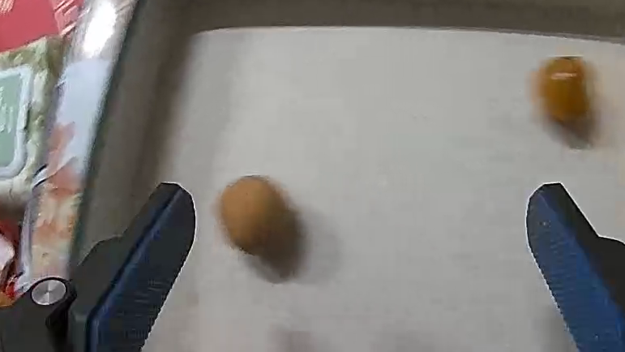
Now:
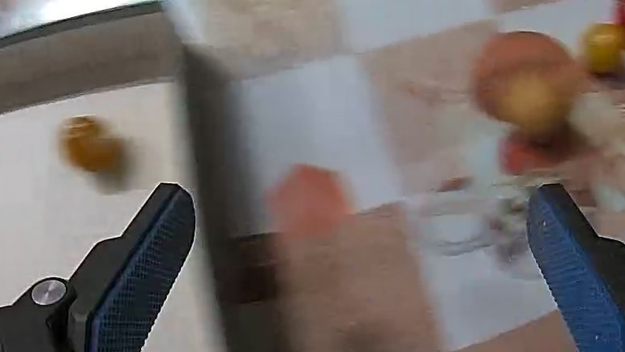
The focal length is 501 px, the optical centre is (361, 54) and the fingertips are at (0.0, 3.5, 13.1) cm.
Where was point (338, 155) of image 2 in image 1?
out of view
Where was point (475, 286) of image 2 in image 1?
out of view
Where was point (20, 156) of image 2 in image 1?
[431, 84]
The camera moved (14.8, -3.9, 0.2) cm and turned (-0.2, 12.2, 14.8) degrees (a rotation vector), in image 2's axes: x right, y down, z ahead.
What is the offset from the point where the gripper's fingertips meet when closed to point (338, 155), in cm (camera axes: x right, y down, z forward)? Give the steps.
In image 1: out of view, so can't triangulate
Depth by eye: about 19.5 cm
Right of the camera = (x - centre x) * depth / focal length = (338 - 361) * 19.5 / 501 = -0.9 cm
Down from the camera = (y - centre y) * depth / focal length = (155 - 54) * 19.5 / 501 = 3.9 cm
Offset = (right, down, depth) - fingertips = (-0.9, 3.9, 19.5) - (0.0, 3.5, 13.1) = (-0.9, 0.4, 6.4) cm
Between the fingers? no
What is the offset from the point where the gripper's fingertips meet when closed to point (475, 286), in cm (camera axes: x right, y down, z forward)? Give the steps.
In image 1: out of view, so can't triangulate
Depth by eye: about 17.3 cm
Right of the camera: about 4.4 cm
Down from the camera: about 8.8 cm
Offset = (right, down, depth) - fingertips = (4.4, 8.8, 17.3) - (0.0, 3.5, 13.1) = (4.4, 5.3, 4.2) cm
Between the fingers? no
